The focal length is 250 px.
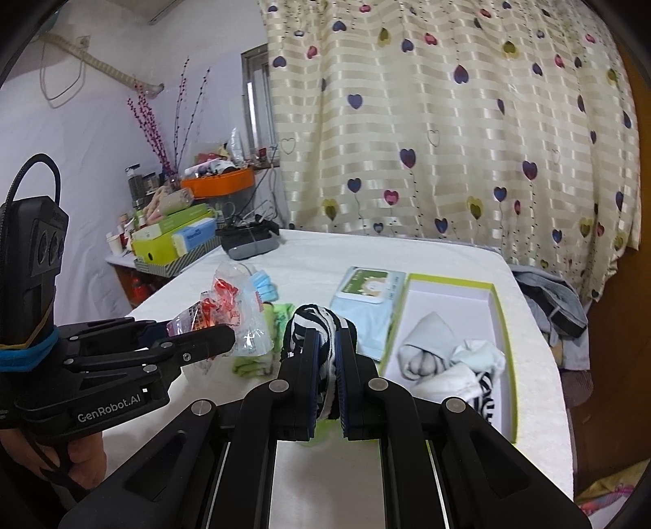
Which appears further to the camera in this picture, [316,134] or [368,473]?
[316,134]

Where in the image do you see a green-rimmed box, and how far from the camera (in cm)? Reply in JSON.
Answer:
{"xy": [503, 325], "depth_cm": 27.0}

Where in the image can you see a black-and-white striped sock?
[313, 325]

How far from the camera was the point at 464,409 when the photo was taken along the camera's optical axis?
6.2 centimetres

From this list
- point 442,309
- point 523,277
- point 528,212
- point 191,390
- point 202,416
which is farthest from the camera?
point 528,212

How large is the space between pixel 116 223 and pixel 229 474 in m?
1.343

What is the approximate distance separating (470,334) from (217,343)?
321 millimetres

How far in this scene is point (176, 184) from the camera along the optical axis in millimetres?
933

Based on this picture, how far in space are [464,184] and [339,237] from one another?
436mm

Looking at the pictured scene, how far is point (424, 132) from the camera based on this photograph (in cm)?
58.6

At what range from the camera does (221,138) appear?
2.951 ft

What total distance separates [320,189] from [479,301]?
593 mm

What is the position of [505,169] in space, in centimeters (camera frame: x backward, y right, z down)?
(-55.6, 54.1, -30.8)

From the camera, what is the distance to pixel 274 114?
652 mm

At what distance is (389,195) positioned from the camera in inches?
29.76

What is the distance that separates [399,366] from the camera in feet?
0.827

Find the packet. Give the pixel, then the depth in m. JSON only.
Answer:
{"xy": [227, 309], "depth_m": 0.163}

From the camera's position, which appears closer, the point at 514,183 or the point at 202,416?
the point at 202,416

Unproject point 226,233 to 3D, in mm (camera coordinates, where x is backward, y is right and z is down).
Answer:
(-592, -244, -98)

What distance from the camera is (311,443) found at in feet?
0.671
